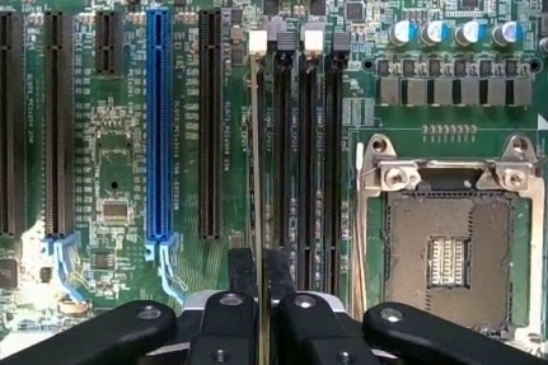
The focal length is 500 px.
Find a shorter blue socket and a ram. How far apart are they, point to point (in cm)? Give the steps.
Shorter blue socket: at (158, 130), depth ≈ 19.3 cm
Ram: at (282, 155), depth ≈ 19.7 cm
Gap in the image plane ≈ 4.9 cm
Depth gap = 19.7 - 19.3 = 0.4 cm
Distance = √(gap in the image plane² + depth gap²) = √(4.9² + 0.4²) = 4.9 cm
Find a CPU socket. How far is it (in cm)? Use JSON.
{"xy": [445, 251], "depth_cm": 19.9}
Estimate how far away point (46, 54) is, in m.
0.19
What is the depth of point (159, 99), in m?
0.19
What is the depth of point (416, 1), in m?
0.20
